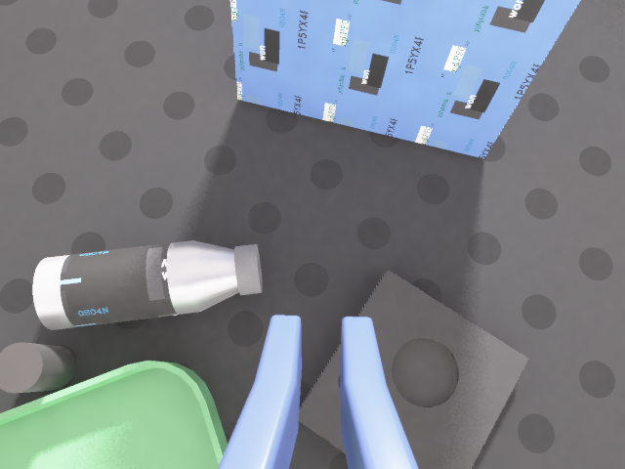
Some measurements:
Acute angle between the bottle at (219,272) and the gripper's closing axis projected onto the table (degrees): 9
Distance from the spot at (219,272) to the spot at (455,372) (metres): 0.153
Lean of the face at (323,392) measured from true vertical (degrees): 90
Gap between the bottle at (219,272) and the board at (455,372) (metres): 0.056
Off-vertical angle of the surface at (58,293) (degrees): 77
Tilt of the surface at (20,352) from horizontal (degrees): 0
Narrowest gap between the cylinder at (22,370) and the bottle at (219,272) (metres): 0.009
